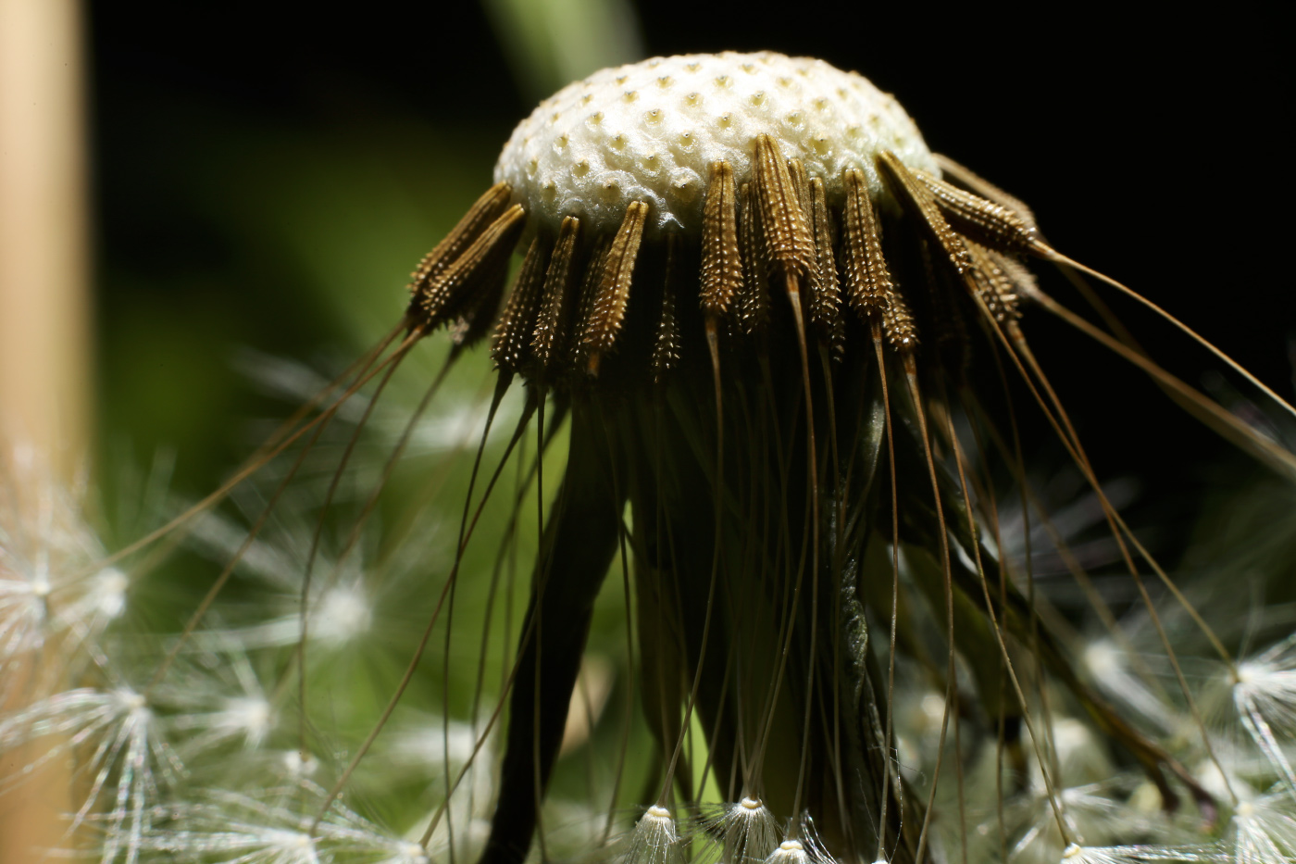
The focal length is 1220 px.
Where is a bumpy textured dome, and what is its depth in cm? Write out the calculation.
Position in the image: (693, 133)
Opposite edges: (495, 165), (903, 110)
Span in the image = √((903 − 495)² + (165 − 110)²) = 412 px
Real span ≈ 1.0 cm
Depth = focal length × real span / span in the image = 1220 × 1.0 / 412 = 3.0 cm
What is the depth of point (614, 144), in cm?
3.0
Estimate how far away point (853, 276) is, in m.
0.029
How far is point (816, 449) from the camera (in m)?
0.031
